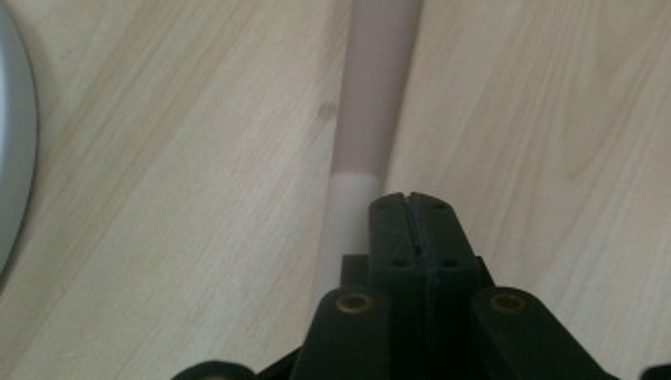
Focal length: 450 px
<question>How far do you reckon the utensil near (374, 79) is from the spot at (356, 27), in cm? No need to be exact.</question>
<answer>2 cm</answer>
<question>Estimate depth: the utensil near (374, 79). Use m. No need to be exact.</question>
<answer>0.15 m</answer>
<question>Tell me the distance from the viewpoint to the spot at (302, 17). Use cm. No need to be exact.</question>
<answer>15 cm</answer>
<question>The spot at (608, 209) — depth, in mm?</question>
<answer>137 mm</answer>
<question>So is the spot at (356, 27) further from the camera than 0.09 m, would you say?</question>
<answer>yes</answer>
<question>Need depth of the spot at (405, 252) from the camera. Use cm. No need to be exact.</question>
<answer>8 cm</answer>
